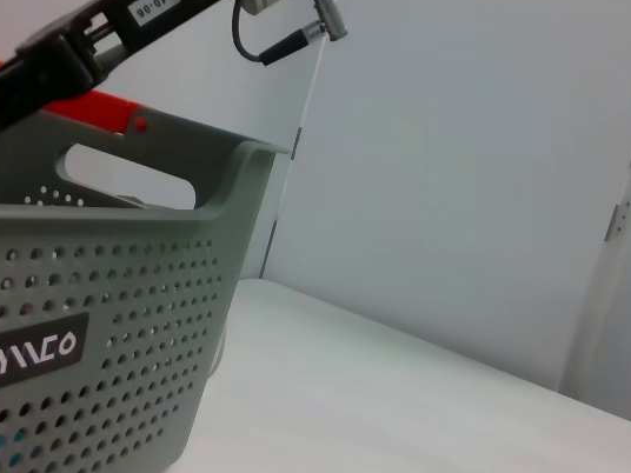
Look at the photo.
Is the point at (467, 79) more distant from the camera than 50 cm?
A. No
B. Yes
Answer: B. Yes
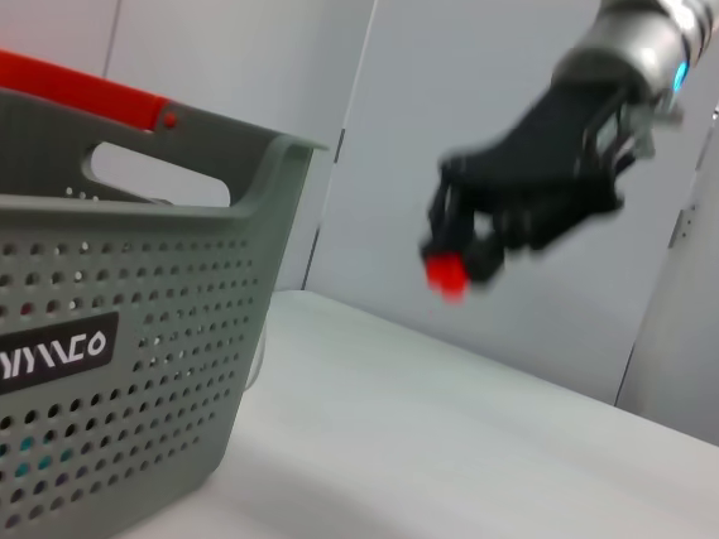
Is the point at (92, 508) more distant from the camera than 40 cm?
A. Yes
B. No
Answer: B. No
